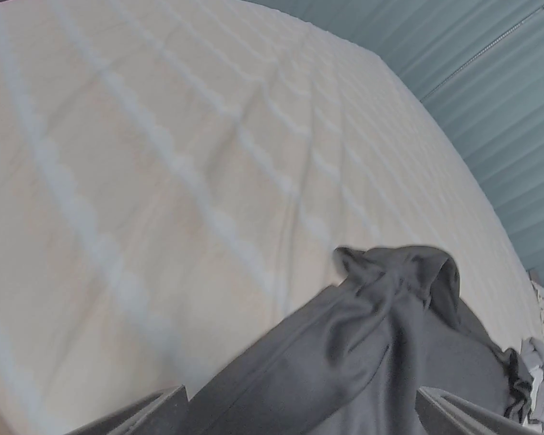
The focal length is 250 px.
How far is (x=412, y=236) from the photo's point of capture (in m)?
0.297

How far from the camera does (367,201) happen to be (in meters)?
0.278

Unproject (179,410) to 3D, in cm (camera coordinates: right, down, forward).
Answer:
(-3.9, 7.3, 7.6)

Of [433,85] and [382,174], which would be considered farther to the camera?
[433,85]

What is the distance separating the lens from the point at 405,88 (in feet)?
3.253

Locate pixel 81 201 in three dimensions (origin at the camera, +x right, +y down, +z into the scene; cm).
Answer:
(-11.2, -1.4, 13.1)

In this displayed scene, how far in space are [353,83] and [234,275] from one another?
1.741 feet

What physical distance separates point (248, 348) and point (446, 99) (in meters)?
1.613

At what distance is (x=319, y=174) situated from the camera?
0.253 m

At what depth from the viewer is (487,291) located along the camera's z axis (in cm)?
38.6

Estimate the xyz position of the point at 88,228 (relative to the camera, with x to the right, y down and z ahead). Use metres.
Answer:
(-0.103, 0.002, 0.125)

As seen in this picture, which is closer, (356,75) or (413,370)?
(413,370)

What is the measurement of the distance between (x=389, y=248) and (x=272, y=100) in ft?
0.681

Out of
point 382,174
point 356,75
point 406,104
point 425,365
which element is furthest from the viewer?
point 406,104

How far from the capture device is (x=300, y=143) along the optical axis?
10.40 inches

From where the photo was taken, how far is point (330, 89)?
0.409m

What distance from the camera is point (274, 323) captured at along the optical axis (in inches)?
5.82

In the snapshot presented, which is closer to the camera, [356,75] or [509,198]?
[356,75]

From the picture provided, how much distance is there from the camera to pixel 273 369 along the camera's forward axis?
4.76 inches

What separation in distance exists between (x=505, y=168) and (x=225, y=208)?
5.392ft

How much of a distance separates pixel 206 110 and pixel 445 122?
1.511 meters

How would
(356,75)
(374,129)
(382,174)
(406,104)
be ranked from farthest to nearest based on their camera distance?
(406,104)
(356,75)
(374,129)
(382,174)

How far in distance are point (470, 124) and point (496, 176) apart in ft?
1.096
